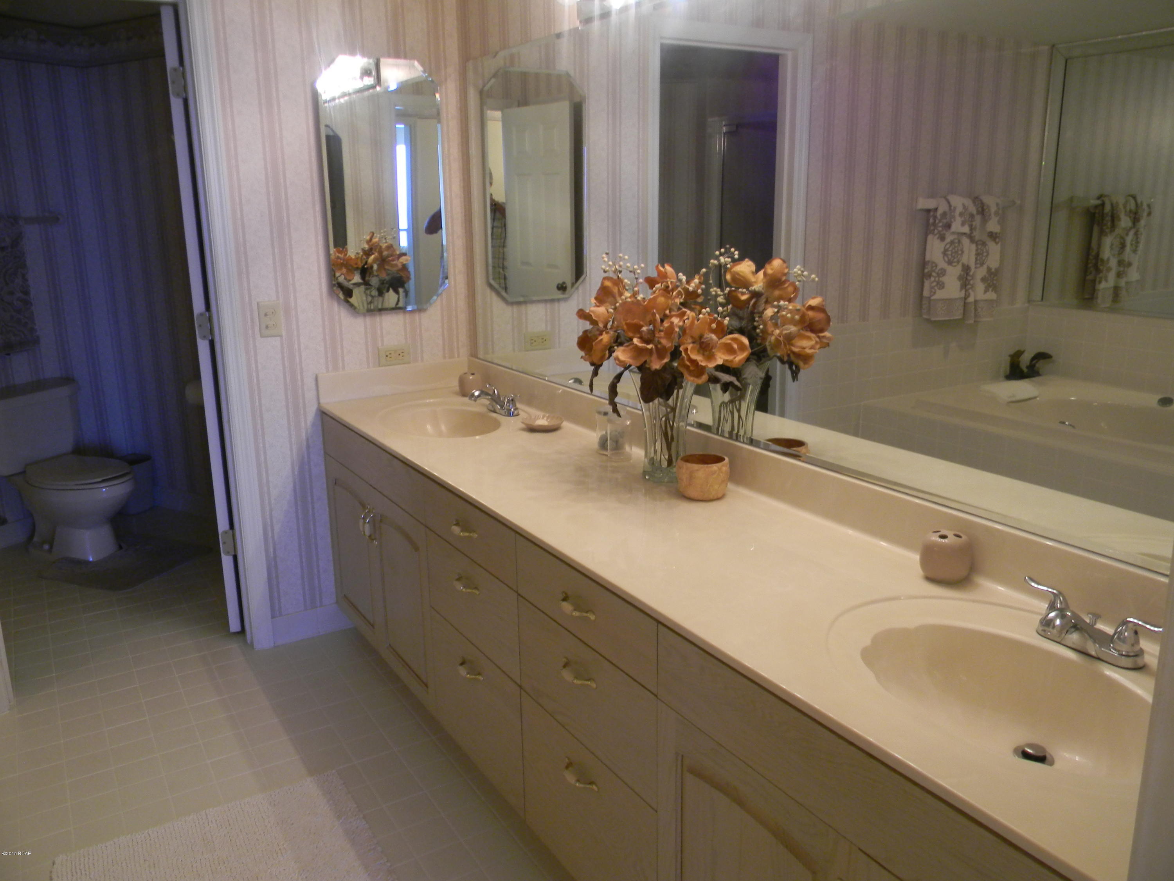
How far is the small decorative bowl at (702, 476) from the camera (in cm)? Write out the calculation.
Edge pixels: (676, 476), (729, 476)
Real size ≈ 11.9 cm
Apparent size = 729 - 676 = 53 px
Focal length ≈ 950 px
Depth = focal length * real size / apparent size = 950 * 11.9 / 53 = 213.3 cm
